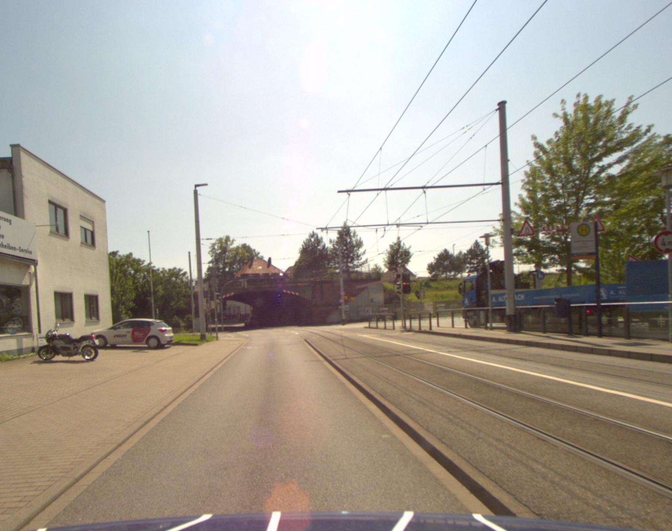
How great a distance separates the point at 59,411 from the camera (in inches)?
244

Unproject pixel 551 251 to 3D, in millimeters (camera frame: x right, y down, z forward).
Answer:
(10957, -516, 22762)

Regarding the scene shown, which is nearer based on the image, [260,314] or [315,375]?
[315,375]

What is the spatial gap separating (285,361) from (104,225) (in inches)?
651

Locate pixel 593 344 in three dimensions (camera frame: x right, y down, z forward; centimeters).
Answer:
(685, 225, 1167)

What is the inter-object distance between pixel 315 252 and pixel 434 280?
23.3 meters

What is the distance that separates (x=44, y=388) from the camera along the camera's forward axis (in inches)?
327

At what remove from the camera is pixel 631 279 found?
14.1 m

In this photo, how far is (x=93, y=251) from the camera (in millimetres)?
20594

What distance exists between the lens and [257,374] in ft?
34.9

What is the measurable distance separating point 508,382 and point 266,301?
58.6m

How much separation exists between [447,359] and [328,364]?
3438 millimetres

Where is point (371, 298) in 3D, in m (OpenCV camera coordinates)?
(3.84, 4.10, 47.31)

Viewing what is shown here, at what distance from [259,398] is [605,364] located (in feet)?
25.1

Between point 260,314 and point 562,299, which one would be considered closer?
point 562,299

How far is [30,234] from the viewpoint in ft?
47.5

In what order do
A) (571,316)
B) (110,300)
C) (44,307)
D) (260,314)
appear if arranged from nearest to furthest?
(571,316) → (44,307) → (110,300) → (260,314)

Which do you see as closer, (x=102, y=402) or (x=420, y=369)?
(x=102, y=402)

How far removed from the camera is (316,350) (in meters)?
16.4

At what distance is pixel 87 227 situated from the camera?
2018cm

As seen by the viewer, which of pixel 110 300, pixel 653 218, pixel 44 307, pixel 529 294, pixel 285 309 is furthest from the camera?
pixel 285 309

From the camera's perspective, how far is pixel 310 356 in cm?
1442

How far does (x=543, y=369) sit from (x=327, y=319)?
43451 millimetres
